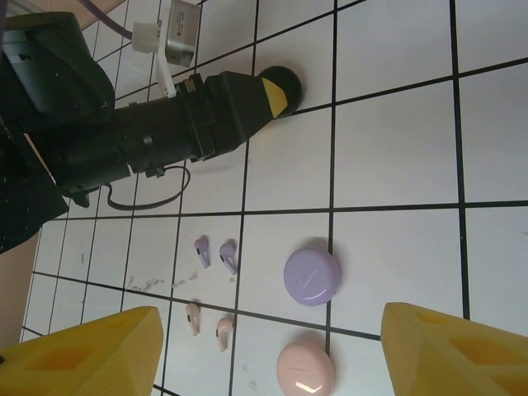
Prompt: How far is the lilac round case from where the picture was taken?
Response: Around 267 millimeters

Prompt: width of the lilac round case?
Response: Around 48 millimeters

